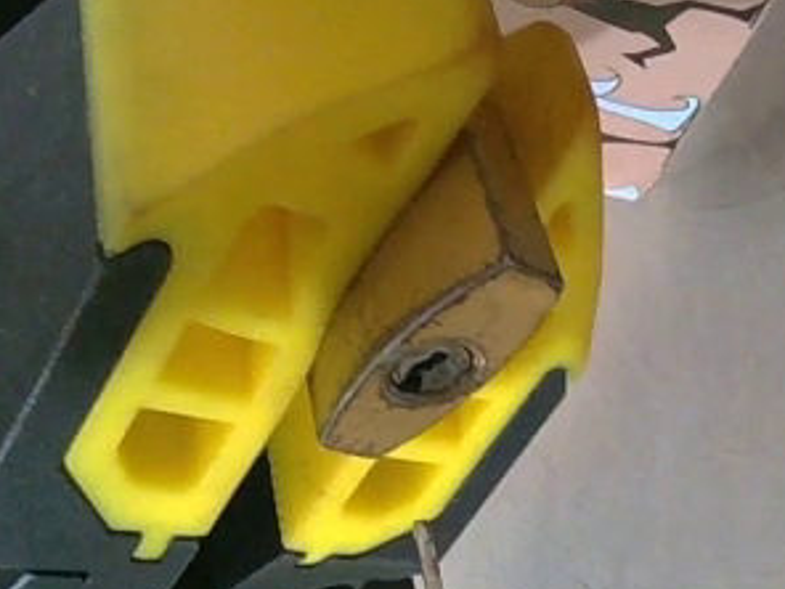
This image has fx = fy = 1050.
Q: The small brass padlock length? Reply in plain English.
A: My estimate is 0.032 m.
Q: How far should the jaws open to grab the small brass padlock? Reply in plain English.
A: I'd put it at 0.017 m.
